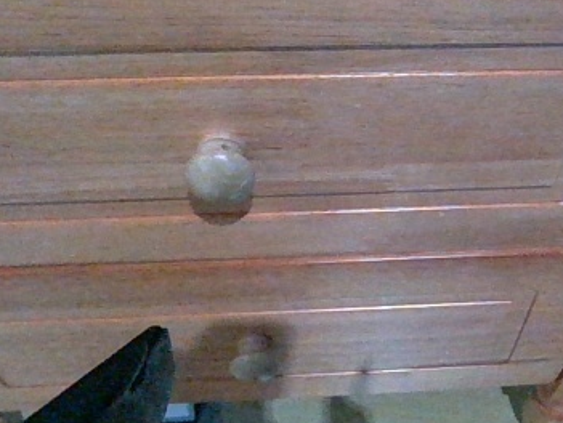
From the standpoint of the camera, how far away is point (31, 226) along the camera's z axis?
0.892ft

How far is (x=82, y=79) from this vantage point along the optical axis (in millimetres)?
217

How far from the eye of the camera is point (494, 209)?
0.857 feet

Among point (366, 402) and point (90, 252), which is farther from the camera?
point (366, 402)

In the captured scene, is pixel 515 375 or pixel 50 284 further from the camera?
pixel 515 375

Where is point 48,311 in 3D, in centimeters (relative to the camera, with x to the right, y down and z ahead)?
(-10.9, 4.8, 32.0)

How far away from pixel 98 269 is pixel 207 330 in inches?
2.66

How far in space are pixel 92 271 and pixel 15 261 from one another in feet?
0.102

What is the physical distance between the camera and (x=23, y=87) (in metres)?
0.218

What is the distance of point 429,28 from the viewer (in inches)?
7.76

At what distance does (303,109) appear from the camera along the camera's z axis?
22.3 cm

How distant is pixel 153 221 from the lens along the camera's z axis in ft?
0.881

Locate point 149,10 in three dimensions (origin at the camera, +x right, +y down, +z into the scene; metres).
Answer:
(-0.038, -0.059, 0.196)

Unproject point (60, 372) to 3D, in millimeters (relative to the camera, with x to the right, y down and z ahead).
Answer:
(-120, 89, 368)

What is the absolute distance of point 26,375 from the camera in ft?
1.216

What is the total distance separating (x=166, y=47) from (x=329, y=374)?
0.231 metres

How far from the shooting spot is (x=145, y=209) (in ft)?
0.861

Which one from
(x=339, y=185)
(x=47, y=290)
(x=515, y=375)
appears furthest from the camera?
(x=515, y=375)

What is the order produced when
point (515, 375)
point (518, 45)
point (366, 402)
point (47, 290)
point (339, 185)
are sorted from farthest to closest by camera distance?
point (366, 402) → point (515, 375) → point (47, 290) → point (339, 185) → point (518, 45)

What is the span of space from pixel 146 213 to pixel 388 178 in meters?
0.098

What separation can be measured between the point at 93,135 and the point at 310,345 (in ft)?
0.558

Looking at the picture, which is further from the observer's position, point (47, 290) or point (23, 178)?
point (47, 290)

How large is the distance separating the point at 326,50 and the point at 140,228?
114 mm
